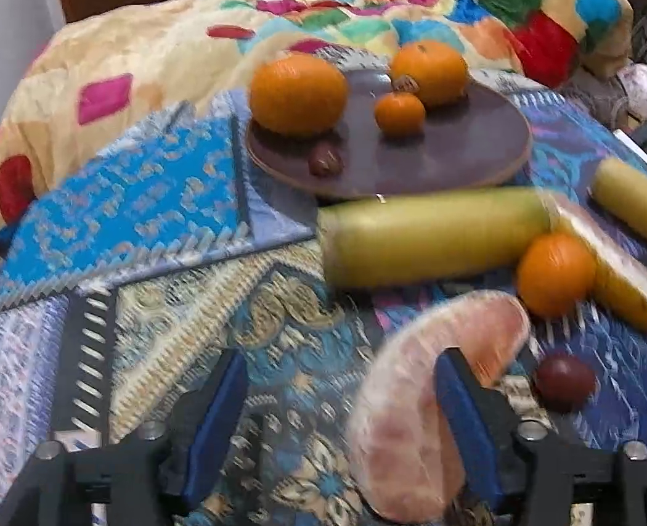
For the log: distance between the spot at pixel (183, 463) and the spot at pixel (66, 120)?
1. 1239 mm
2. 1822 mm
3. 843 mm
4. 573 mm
4

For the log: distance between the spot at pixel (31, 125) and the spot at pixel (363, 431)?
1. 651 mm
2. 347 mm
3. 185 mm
1

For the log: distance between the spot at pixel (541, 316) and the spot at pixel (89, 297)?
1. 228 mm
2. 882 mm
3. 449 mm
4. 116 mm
1

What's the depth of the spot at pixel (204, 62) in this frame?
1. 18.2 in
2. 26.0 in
1

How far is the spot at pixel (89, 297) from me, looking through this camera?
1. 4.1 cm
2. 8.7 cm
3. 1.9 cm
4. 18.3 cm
4

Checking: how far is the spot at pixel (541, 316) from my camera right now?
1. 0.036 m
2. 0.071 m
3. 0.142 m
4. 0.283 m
3

